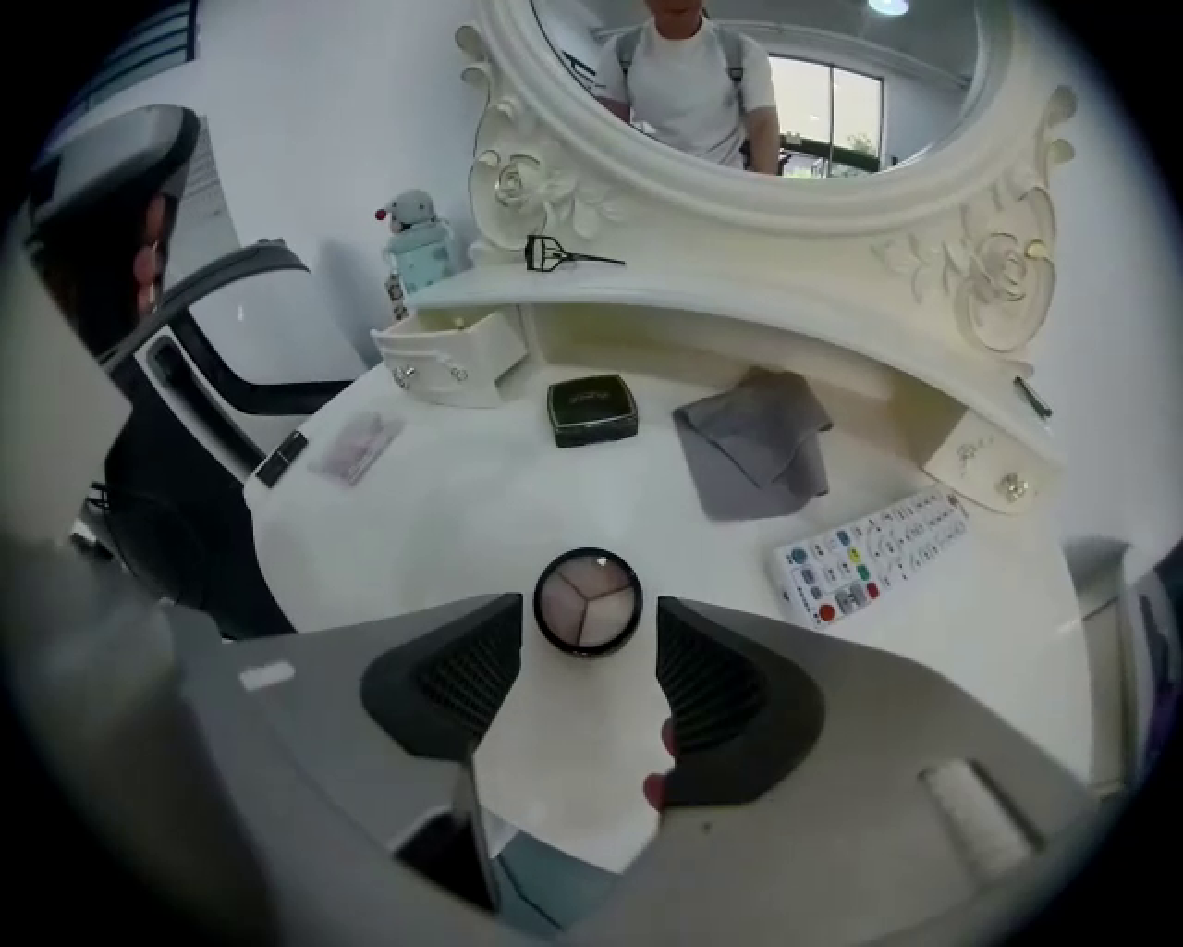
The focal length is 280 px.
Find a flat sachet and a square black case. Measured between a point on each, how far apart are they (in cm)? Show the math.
Flat sachet: pixel (359, 446), depth ≈ 22.4 cm
Square black case: pixel (592, 411), depth ≈ 20.5 cm
Gap in the image plane ≈ 22.6 cm
Depth gap = 22.4 - 20.5 = 1.9 cm
Distance = √(gap in the image plane² + depth gap²) = √(22.6² + 1.9²) = 22.7 cm
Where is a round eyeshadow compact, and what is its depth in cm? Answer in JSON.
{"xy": [586, 603], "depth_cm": 11.7}
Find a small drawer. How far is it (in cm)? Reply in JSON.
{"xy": [453, 356], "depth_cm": 21.3}
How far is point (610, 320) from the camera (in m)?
0.303
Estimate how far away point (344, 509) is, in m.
0.182
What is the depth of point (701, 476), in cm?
17.9
